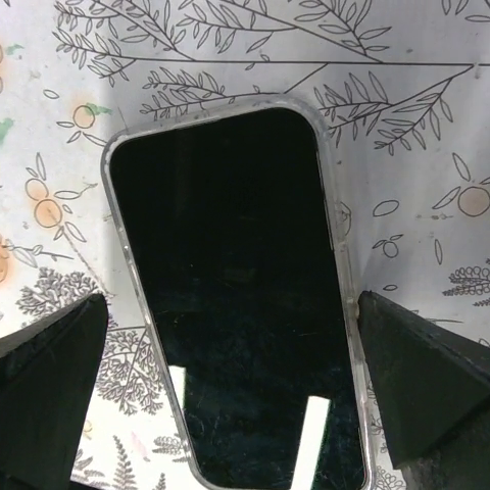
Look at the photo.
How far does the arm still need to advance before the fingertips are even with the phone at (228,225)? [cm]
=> 2.2
